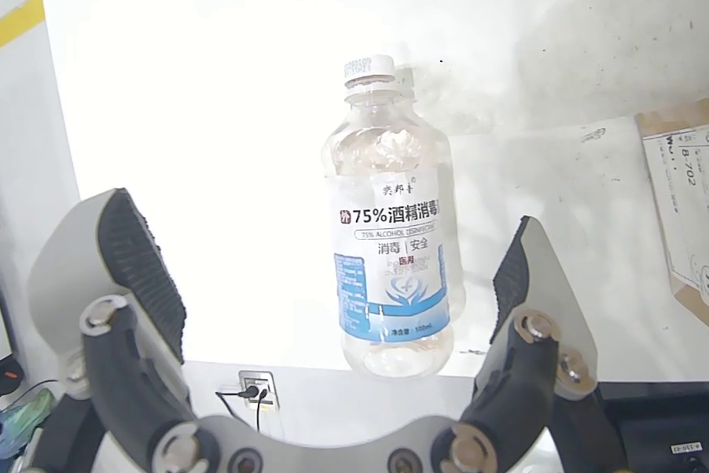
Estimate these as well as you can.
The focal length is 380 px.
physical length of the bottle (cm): 17.3
